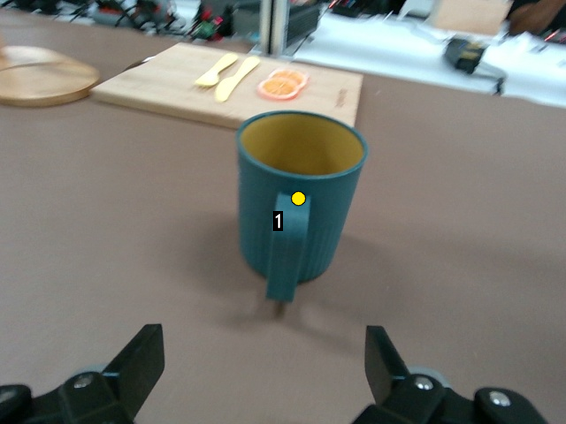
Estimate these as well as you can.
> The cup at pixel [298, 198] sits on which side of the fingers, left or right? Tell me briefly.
Going by the photo, right.
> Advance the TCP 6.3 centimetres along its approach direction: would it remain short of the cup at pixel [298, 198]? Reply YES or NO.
NO.
